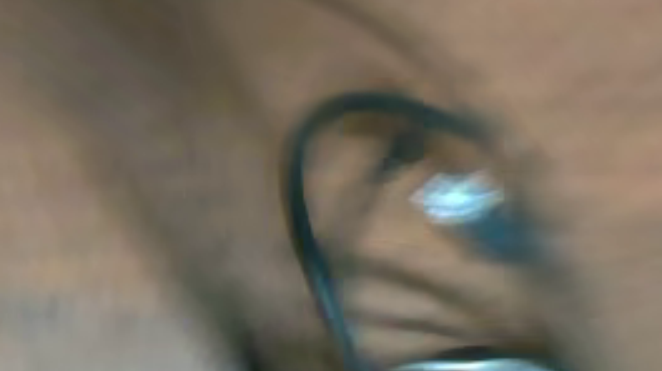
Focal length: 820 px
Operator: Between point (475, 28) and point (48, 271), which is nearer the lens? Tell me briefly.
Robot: Comparing point (48, 271) with point (475, 28), the nearer to the camera is point (48, 271).
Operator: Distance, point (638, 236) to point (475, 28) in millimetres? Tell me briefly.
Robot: As the crow flies, point (638, 236) to point (475, 28) is 88 mm.
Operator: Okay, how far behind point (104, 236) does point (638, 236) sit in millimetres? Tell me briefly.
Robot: Along the optical axis, point (638, 236) is offset behind point (104, 236) by 36 mm.
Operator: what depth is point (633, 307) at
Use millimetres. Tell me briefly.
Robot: Seen from the camera, point (633, 307) lies at a depth of 268 mm.
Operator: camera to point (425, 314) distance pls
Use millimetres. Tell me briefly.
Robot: Measured from the camera, point (425, 314) is 252 mm away.
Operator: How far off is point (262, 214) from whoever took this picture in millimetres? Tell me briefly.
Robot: From the lens, point (262, 214) is about 244 mm away.
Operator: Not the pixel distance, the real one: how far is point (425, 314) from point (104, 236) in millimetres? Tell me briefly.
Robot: Going straight from point (425, 314) to point (104, 236) covers 99 mm.
